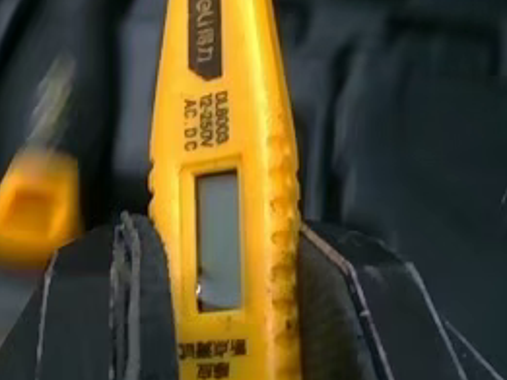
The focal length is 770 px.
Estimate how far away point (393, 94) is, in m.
0.171
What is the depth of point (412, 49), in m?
0.174
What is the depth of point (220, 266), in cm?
8.6
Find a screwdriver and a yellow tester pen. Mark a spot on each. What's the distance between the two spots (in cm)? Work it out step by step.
Screwdriver: at (47, 123), depth ≈ 15.5 cm
Yellow tester pen: at (224, 214), depth ≈ 8.8 cm
Difference across the image ≈ 4.0 cm
Depth difference = 15.5 - 8.8 = 6.7 cm
Total distance = √(difference across the image² + depth difference²) = √(4.0² + 6.7²) = 7.8 cm
